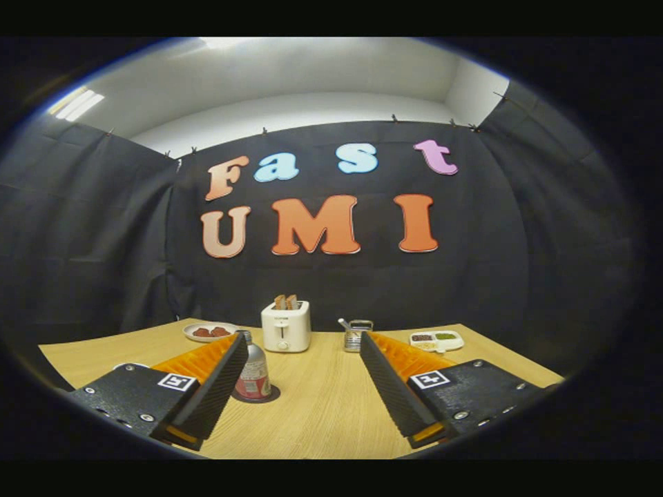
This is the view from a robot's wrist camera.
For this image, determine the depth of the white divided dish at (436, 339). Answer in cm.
67.0 centimeters

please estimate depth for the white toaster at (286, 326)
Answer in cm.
63.9 centimeters

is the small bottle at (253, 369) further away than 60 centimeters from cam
nope

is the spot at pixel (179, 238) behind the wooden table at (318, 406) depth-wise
yep

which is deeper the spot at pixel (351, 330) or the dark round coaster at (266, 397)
the spot at pixel (351, 330)

